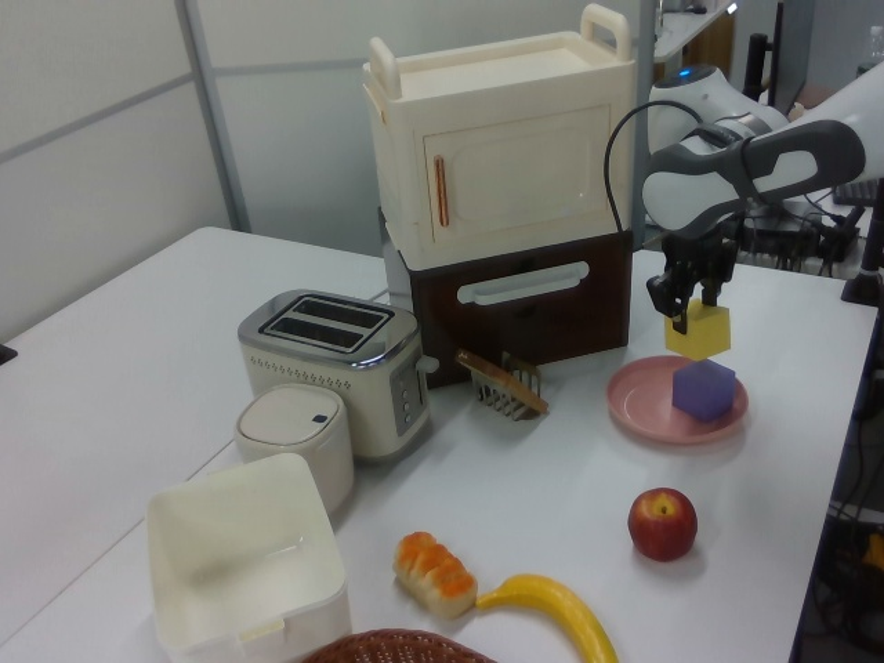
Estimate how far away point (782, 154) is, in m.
0.761
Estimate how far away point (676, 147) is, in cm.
88.6
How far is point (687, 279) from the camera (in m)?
1.096
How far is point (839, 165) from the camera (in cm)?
72.8
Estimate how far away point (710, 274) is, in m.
1.109
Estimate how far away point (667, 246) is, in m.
1.074
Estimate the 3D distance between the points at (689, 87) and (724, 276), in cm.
30.8
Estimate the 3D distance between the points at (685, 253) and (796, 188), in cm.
29.3
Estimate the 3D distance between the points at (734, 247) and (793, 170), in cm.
36.7
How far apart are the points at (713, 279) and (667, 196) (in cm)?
28.0
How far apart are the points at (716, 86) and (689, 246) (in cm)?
20.6
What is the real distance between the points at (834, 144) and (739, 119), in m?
0.192
